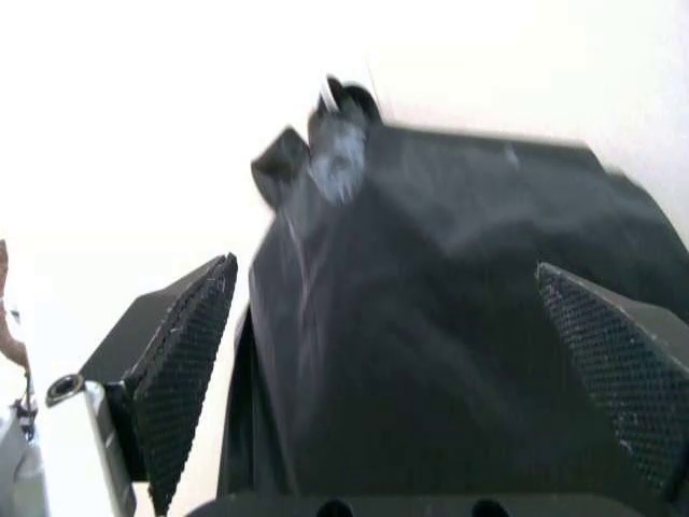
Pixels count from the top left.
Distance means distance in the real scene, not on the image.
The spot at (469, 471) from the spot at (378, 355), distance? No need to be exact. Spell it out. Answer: Seventy-four millimetres
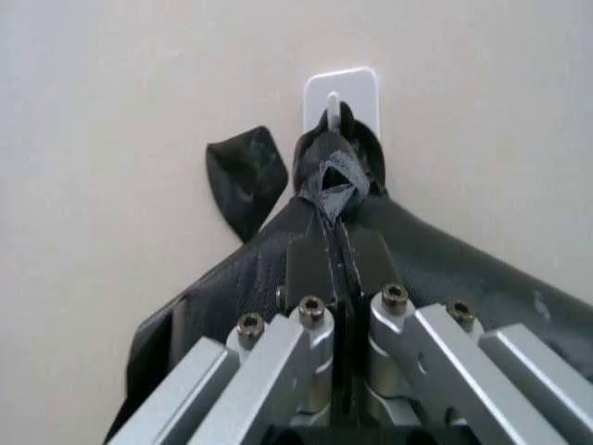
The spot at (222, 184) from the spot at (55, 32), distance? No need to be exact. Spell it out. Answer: Two hundred ten millimetres
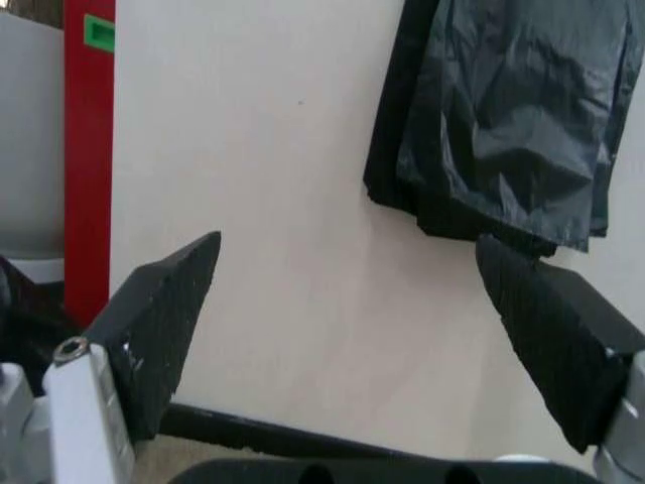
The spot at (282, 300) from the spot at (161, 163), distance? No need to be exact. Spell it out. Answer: Two hundred fifty-four millimetres
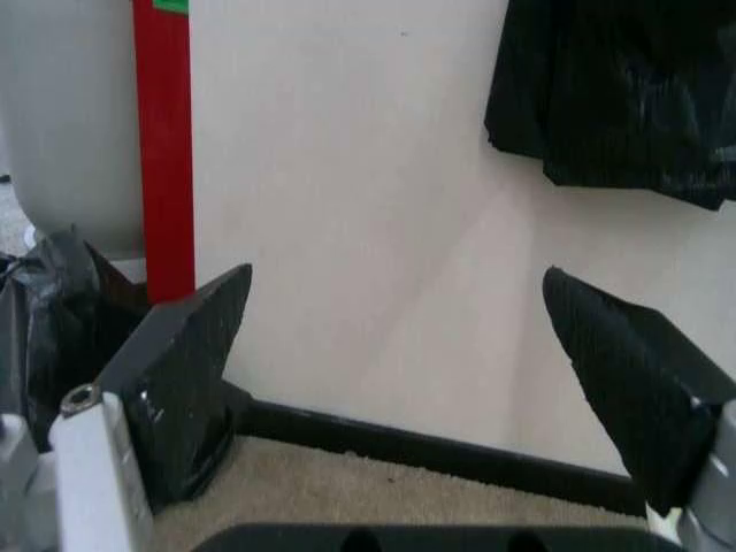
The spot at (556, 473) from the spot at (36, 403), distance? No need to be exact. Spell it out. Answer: Seven hundred twelve millimetres
